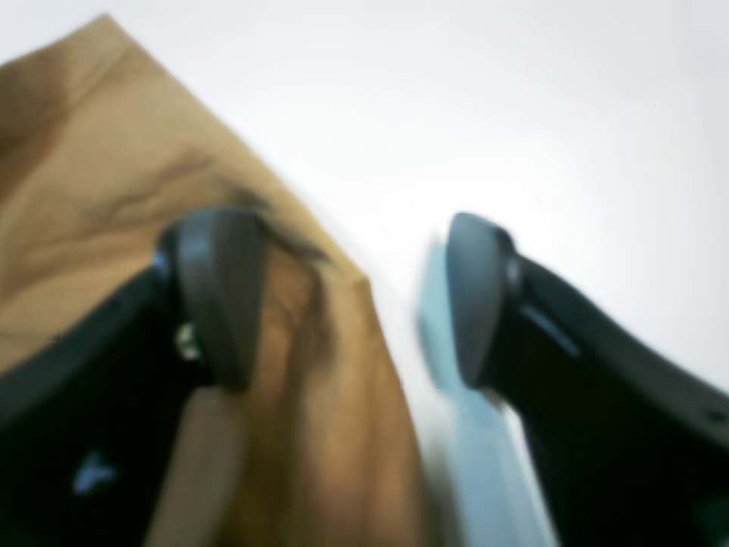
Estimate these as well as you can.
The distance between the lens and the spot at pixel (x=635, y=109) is 4.6in.
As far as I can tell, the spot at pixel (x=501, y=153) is 4.6in from the camera.
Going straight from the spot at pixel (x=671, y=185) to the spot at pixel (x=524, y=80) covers 1.9in.
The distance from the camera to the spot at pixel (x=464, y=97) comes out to 4.7in.
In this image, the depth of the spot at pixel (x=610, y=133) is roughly 4.6in.
